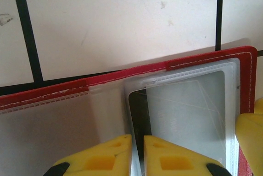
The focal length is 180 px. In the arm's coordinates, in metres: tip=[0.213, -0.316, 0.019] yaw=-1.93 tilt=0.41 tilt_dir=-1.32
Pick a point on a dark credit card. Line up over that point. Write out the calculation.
Dark credit card: at (137, 109)
Going straight down, the gripper lands at: (134, 138)
Gap right in the picture ≈ 0.001 m
Gap up in the picture ≈ 0.017 m
Picture right, in the arm's axes = (cos(yaw), sin(yaw)) = (cos(-1.93), sin(-1.93)) = (-0.352, -0.936)
Picture up, in the arm's axes = (-sin(yaw), cos(yaw)) = (0.936, -0.352)
Move = gap right × picture right + gap up × picture up = 0.001 × (-0.352, -0.936) + 0.017 × (0.936, -0.352) = (0.016, -0.007) m
Target = tip + move = (0.213, -0.316) + (0.016, -0.007) = (0.229, -0.323) m
Distance to move = √(0.016² + (-0.007)²) = 0.017 m
Lined up before the move (within 0.02 m)? 0.017 < 0.02, so yes
